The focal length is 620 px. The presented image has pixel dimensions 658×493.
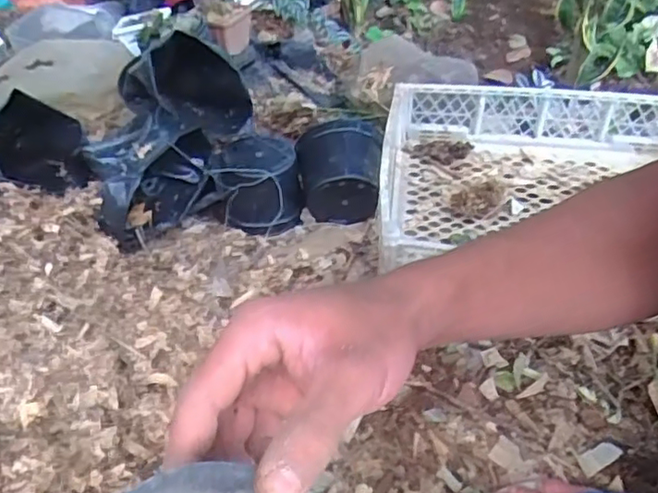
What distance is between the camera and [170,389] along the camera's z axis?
655 mm

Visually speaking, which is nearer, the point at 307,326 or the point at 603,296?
the point at 307,326

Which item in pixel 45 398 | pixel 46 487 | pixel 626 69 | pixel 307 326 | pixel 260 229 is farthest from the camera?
pixel 626 69

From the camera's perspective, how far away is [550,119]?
1.023 metres

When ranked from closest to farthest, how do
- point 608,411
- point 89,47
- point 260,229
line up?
1. point 608,411
2. point 260,229
3. point 89,47

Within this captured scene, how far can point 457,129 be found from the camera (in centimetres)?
105.6

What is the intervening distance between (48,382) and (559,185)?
79.3 centimetres

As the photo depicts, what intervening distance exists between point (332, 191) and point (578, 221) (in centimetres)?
54.4

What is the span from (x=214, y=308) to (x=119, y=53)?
2.079 ft

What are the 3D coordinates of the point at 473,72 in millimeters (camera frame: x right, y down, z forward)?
(255, -307, 1091)

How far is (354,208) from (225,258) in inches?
8.13

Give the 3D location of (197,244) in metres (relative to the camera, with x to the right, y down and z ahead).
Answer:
(-0.189, -0.003, 0.886)

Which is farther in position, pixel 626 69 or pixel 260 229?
pixel 626 69

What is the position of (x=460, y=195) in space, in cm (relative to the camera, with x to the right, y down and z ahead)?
(20.2, -7.9, 94.9)

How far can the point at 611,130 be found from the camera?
102.4cm

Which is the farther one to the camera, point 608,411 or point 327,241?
point 327,241

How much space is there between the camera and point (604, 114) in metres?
1.013

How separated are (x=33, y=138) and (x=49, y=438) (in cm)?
61.3

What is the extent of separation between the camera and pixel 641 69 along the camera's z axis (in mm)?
1720

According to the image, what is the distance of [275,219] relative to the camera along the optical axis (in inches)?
36.63

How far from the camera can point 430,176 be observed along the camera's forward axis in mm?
1016

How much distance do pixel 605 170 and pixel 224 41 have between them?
0.718m

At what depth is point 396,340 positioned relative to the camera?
0.941ft
